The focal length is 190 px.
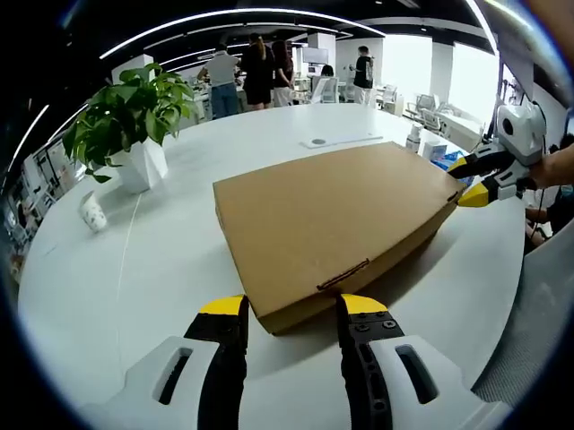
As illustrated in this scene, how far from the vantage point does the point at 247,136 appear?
1.852 ft

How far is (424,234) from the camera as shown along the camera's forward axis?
15.0cm

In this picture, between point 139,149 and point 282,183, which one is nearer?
point 282,183

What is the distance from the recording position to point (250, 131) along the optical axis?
0.607m

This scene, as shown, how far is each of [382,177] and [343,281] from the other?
0.425ft

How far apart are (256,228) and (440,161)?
47.6 centimetres

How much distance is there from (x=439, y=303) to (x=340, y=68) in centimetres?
691.2

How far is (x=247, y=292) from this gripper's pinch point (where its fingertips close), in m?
0.034

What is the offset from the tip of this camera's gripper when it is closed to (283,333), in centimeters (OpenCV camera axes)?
(-0.8, 6.9, 3.6)

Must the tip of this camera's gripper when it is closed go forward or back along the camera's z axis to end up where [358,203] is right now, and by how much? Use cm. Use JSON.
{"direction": "forward", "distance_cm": 3.1}

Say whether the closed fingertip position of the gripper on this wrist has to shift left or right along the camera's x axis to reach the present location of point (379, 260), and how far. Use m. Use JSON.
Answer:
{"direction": "right", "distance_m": 0.062}

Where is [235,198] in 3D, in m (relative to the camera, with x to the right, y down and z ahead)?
(-0.054, -0.014, 0.168)

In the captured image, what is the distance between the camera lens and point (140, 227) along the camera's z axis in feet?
0.895

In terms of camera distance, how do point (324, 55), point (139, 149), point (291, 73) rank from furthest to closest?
1. point (324, 55)
2. point (291, 73)
3. point (139, 149)

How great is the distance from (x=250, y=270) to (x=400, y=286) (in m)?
0.179

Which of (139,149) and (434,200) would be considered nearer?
(434,200)

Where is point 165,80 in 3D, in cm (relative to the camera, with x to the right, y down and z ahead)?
(-31.5, -32.7, 29.3)

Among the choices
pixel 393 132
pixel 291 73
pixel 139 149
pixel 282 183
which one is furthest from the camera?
pixel 291 73

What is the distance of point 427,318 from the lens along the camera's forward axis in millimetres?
152

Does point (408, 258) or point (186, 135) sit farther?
point (186, 135)

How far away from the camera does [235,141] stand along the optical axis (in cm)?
53.4

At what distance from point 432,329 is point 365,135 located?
57.5 centimetres

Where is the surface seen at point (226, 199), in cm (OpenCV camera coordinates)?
(-6.3, -1.3, 16.8)

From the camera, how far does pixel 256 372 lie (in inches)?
5.07

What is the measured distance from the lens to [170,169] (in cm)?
43.4

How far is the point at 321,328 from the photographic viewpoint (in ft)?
0.535

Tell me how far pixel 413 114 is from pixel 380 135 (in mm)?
3988
